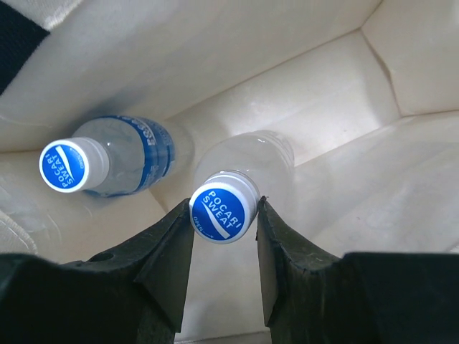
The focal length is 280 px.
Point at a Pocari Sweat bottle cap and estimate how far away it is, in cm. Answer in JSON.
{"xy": [224, 203], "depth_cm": 12.5}
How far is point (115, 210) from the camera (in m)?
0.238
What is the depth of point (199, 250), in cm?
36.4
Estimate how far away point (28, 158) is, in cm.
17.7
